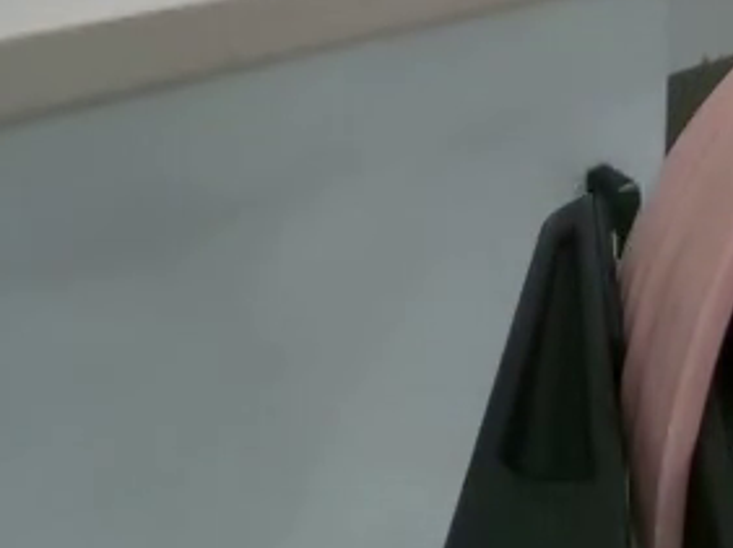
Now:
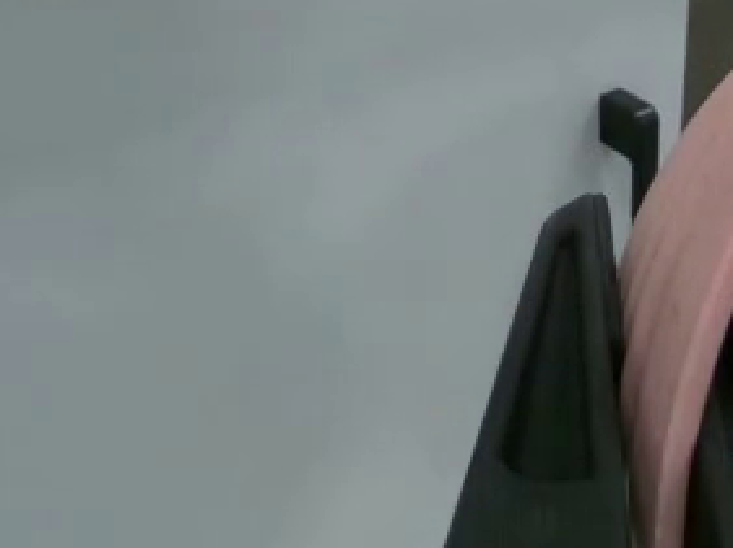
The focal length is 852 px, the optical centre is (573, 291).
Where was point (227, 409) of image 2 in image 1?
[239, 475]
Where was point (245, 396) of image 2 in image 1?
[256, 462]
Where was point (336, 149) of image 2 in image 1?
[339, 239]
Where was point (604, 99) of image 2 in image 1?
[591, 175]
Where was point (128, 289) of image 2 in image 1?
[150, 374]
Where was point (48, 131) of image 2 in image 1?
[80, 242]
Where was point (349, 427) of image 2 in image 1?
[352, 485]
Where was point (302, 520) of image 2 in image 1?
out of view
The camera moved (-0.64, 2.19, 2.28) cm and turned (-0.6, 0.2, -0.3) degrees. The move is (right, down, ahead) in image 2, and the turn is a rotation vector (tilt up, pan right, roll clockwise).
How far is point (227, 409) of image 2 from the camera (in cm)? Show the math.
In image 1: (239, 475)
Lens distortion: small
Corrected for the turn = (239, 475) rotated by (0.6, -0.2, 0.3) degrees = (235, 464)
Parallax in y = 464 - 409 = 55 px
Pixels from centre = 464 - 291 = 173 px
Depth = (focal length * move down - pixels from centre * move ahead) / parallax = (852 * 2.19 - 173 * 2.28) / 55 = (1865.88 - 394.44) / 55 = 1471.44 / 55 = 26.8 cm
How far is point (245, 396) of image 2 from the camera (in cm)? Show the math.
In image 1: (256, 462)
Lens distortion: small
Corrected for the turn = (256, 462) rotated by (0.6, -0.2, 0.3) degrees = (252, 451)
Parallax in y = 451 - 396 = 55 px
Pixels from centre = 451 - 291 = 160 px
Depth = (focal length * move down - pixels from centre * move ahead) / parallax = (852 * 2.19 - 160 * 2.28) / 55 = (1865.88 - 364.8) / 55 = 1501.08 / 55 = 27.3 cm
